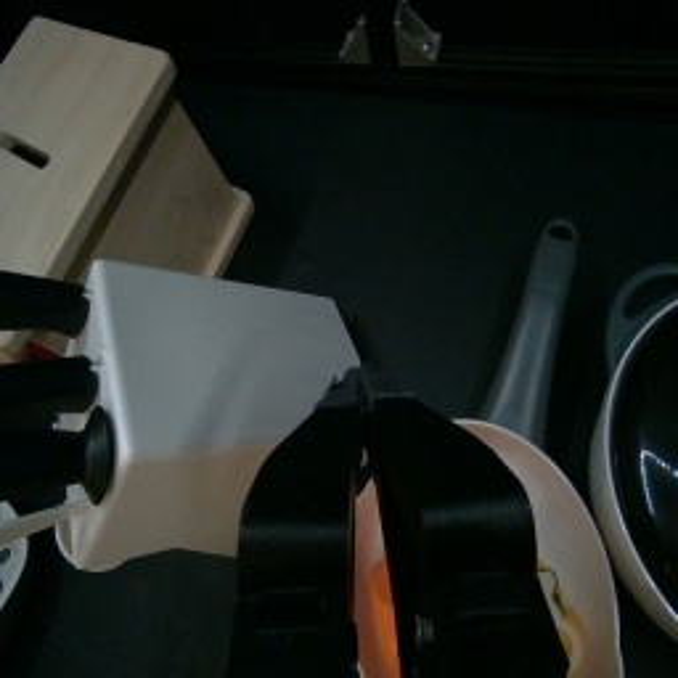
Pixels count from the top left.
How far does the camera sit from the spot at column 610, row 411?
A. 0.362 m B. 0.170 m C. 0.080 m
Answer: B. 0.170 m
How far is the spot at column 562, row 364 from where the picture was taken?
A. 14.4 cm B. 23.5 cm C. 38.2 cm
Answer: B. 23.5 cm
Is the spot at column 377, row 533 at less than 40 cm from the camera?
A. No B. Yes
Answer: B. Yes
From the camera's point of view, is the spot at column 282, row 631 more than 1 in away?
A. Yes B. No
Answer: A. Yes
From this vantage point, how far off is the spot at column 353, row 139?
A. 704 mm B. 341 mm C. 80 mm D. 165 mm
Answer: B. 341 mm
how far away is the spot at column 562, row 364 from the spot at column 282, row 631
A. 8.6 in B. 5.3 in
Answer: A. 8.6 in
